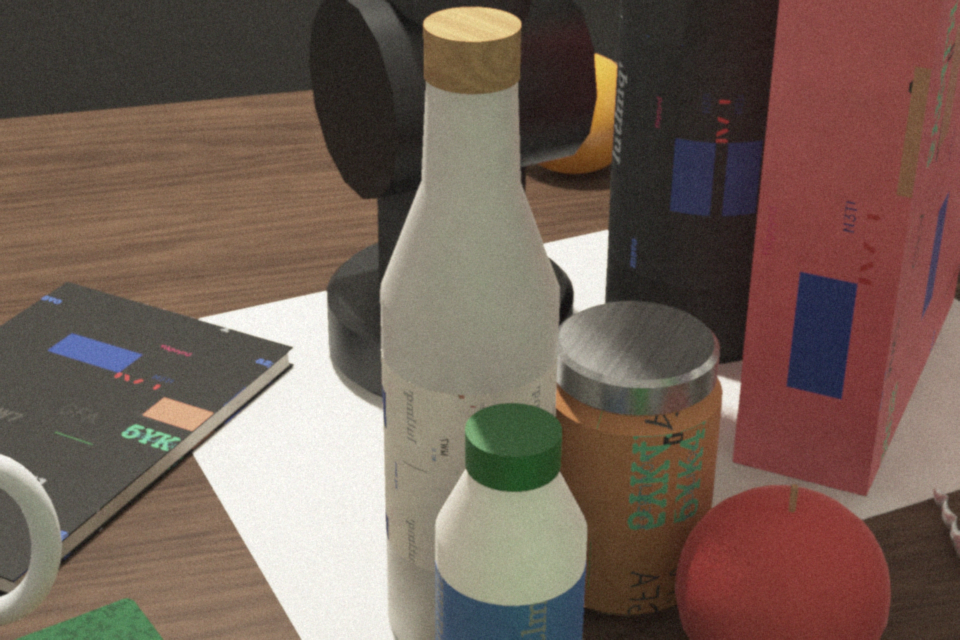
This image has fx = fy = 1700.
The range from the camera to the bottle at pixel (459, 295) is 54.1 centimetres.
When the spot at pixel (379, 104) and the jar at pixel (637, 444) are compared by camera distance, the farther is the spot at pixel (379, 104).
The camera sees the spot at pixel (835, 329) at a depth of 67.3 centimetres.
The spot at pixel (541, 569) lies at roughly 52.5 centimetres from the camera.
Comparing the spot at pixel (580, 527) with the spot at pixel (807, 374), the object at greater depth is the spot at pixel (807, 374).
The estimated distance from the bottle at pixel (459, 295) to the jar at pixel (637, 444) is 9.4 centimetres.
